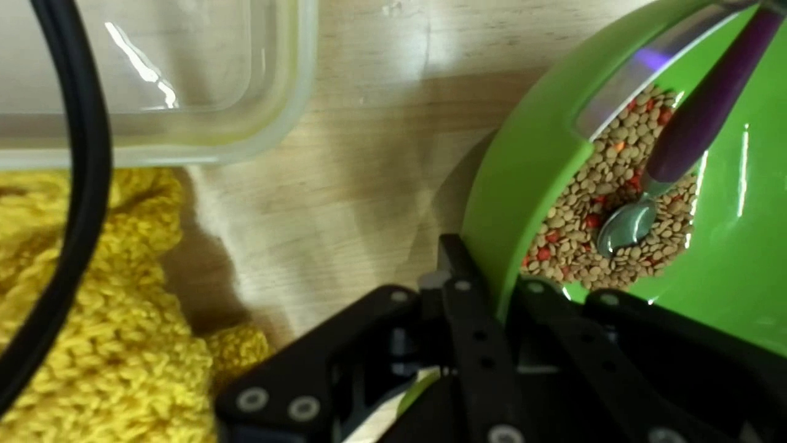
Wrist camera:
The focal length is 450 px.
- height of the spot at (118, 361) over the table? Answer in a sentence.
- It's 6.7 cm up.
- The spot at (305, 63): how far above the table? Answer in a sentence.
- It's 5.5 cm up.
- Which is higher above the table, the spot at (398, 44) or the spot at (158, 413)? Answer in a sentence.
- The spot at (158, 413) is higher.
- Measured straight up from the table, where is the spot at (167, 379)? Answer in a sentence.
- It's 6.6 cm up.
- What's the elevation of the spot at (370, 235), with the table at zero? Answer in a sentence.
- Its height is 0.0 cm.
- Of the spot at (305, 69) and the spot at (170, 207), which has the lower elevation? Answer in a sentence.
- It's the spot at (170, 207).
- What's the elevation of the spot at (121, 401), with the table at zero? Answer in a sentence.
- Its height is 7.1 cm.
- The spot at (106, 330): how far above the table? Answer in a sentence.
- It's 6.4 cm up.
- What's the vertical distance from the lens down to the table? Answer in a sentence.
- The camera is at 21.0 cm.
